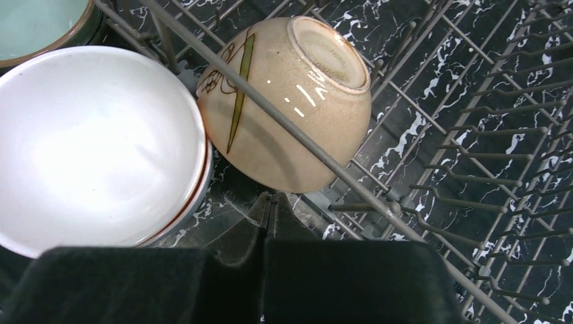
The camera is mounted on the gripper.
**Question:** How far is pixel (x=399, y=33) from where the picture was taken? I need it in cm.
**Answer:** 34.4 cm from the camera.

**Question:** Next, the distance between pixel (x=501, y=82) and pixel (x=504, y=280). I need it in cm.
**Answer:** 24.1 cm

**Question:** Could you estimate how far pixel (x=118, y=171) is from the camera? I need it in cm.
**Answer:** The camera is 15.4 cm from pixel (x=118, y=171).

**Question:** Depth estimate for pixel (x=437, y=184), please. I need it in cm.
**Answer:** Its depth is about 32.6 cm.

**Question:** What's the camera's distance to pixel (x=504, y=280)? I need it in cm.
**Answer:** It's roughly 32.9 cm from the lens.

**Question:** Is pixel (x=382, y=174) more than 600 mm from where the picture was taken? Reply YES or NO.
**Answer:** NO

